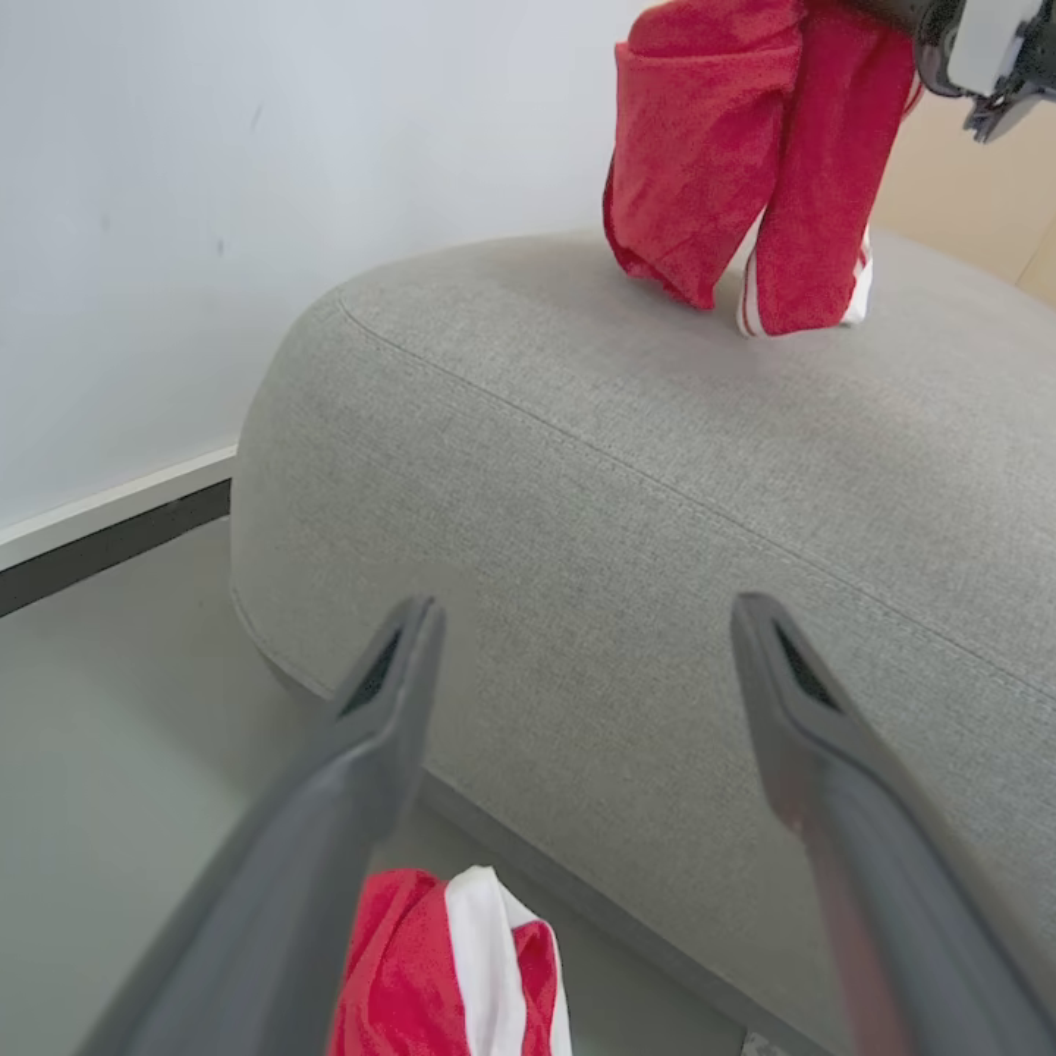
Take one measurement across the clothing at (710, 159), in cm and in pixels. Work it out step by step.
Real span ~ 12.2 cm
Edges: (615, 152), (881, 174)
Span in pixels = sqrt((881 - 615)**2 + (174 - 152)**2) = 267 px
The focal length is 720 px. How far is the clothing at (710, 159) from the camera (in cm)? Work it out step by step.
Depth = focal length * real span / span in pixels = 720 * 12.2 / 267 = 32.9 cm
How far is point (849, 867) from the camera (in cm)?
7.2
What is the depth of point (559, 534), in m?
0.319
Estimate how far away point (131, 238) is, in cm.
48.4
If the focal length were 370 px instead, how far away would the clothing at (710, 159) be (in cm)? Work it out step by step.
Depth = focal length * real span / span in pixels = 370 * 12.2 / 267 = 16.9 cm
